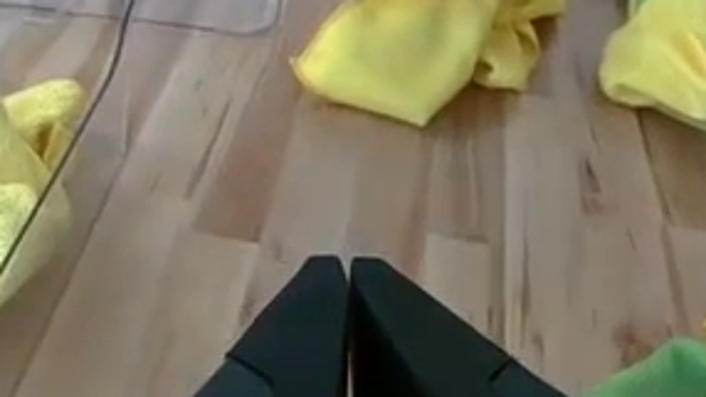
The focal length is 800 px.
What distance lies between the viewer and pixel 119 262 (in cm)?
41.5

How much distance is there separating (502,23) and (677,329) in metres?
0.235

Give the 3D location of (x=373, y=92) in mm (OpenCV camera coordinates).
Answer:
(12, -68, 514)

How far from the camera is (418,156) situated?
1.648 feet

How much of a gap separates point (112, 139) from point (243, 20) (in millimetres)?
156

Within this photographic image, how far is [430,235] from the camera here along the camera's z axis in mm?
456

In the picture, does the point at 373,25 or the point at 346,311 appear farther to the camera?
the point at 373,25

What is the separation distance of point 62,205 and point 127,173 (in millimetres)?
76

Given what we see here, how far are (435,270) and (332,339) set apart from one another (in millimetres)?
363

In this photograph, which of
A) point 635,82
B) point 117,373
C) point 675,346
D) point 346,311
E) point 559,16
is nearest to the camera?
point 346,311

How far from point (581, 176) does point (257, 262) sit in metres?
0.212

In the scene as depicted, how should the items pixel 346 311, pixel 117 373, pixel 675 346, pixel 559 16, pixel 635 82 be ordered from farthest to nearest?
pixel 559 16 > pixel 635 82 > pixel 675 346 > pixel 117 373 > pixel 346 311

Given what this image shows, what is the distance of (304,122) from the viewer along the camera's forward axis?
513 millimetres

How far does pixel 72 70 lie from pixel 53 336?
0.214 meters

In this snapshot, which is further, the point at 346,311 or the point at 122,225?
the point at 122,225

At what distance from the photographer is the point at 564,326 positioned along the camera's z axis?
16.66 inches

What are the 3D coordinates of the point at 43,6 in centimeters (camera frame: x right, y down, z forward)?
(-23.0, -14.3, 56.8)

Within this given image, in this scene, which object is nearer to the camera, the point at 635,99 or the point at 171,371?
the point at 171,371

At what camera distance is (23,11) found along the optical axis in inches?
22.17

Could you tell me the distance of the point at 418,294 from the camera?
94mm

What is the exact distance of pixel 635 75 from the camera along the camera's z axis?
54.5cm

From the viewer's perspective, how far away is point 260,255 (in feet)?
1.412

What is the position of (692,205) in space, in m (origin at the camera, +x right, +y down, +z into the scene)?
(0.201, 0.004, 0.498)
